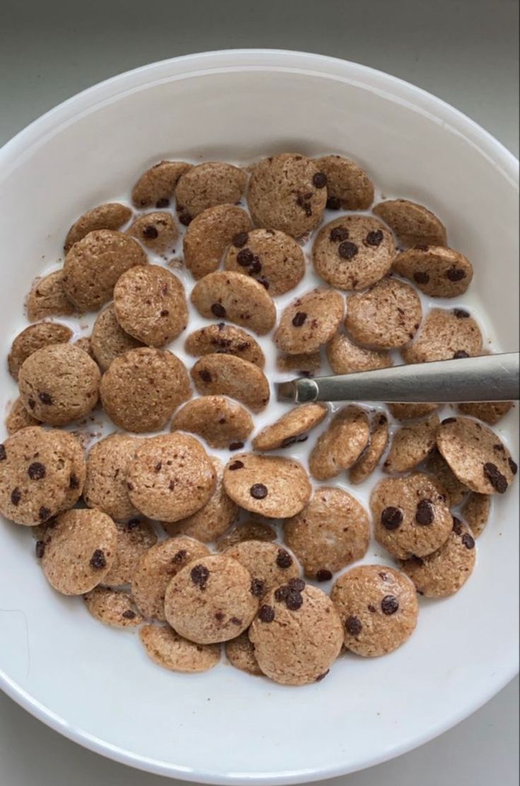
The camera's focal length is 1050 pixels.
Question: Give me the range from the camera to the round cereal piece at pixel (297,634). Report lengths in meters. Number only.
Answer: 0.239

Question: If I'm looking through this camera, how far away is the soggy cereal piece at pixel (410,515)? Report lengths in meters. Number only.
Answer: 0.244

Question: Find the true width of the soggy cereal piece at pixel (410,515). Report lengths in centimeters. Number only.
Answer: 1.9

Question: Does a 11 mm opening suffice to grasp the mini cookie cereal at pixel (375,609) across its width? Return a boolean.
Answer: False

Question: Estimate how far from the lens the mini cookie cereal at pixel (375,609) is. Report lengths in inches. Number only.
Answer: 9.6

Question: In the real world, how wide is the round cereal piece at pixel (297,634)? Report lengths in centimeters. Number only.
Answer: 2.1

